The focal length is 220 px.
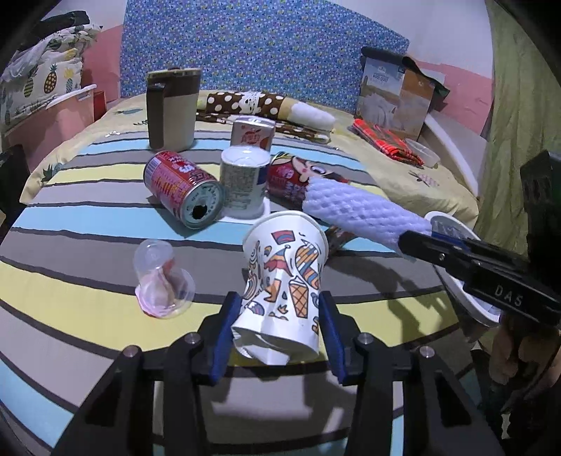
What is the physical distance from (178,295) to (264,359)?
0.08 meters

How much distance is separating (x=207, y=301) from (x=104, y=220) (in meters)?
0.15

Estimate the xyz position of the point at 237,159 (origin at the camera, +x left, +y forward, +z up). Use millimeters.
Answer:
(35, 177, 72)

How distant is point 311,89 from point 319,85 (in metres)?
0.07

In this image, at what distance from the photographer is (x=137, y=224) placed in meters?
0.18

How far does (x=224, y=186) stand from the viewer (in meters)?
0.19

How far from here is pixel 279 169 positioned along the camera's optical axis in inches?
8.60

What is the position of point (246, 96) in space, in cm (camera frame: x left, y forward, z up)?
(10.8, 61.2, 49.7)

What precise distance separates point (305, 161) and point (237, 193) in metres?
0.09

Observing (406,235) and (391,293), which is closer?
(406,235)

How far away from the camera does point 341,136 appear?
31.24 inches

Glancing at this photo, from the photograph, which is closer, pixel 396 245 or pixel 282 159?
pixel 396 245

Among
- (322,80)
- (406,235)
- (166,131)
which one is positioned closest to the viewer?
(406,235)

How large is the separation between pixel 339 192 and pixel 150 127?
25.0cm

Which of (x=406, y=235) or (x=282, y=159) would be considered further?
(x=282, y=159)

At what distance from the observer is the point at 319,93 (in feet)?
3.87

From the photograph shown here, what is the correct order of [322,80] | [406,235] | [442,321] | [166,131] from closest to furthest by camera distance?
[406,235] → [442,321] → [166,131] → [322,80]

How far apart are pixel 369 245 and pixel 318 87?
1.39m

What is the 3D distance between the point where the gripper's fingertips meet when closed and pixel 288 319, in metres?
0.04

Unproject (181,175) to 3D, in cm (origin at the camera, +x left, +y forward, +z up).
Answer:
(8.1, 16.4, 5.7)

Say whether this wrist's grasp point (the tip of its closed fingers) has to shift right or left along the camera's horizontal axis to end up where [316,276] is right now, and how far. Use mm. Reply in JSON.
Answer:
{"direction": "right", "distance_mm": 20}

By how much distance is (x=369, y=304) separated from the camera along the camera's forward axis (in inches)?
6.60

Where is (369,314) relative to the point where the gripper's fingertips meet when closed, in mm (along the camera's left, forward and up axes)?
(-76, 30, -25)

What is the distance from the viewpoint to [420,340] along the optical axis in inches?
5.80

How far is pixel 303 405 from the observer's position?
0.10 meters

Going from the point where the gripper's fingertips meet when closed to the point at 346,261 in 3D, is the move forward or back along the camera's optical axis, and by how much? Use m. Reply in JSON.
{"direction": "forward", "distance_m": 0.068}

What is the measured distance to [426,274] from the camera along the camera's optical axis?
20.9cm
